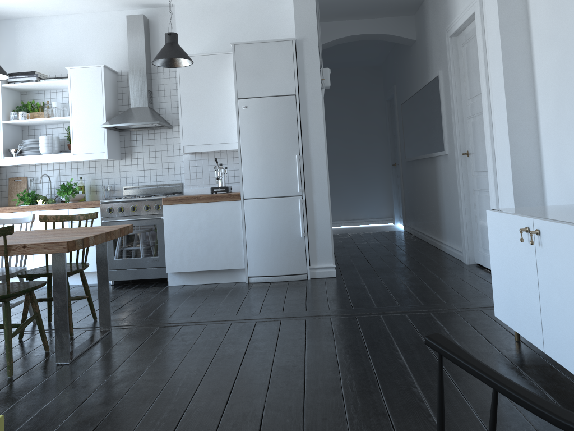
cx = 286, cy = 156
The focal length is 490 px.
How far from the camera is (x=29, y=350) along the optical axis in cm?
315

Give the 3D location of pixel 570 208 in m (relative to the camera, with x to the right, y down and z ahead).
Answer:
(1.48, 0.27, 2.58)

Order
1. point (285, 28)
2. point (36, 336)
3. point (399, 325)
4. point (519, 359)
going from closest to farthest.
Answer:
point (519, 359) → point (399, 325) → point (36, 336) → point (285, 28)

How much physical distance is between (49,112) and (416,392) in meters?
4.86

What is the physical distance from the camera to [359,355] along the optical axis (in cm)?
269

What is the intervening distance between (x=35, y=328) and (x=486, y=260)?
12.8ft

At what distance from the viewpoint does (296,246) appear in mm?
4788

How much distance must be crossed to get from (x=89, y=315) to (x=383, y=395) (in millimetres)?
2662

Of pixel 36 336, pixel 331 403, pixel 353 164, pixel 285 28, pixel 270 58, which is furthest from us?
pixel 353 164

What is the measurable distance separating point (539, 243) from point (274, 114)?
3015mm

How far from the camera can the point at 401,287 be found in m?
4.23

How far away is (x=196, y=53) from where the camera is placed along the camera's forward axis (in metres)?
5.64

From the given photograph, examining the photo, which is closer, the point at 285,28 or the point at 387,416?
the point at 387,416

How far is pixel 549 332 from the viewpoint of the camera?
2.19m

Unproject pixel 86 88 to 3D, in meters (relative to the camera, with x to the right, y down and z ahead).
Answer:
(-2.21, -0.75, 5.44)

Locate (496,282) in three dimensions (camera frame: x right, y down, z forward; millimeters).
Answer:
(1183, 706, 2782)

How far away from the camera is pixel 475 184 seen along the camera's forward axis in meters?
4.87

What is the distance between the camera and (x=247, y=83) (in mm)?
4893

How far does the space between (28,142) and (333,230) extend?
5449mm

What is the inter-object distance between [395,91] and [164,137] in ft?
14.1

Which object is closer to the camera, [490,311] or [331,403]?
[331,403]

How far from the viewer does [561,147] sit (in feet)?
10.1

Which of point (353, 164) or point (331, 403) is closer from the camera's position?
point (331, 403)
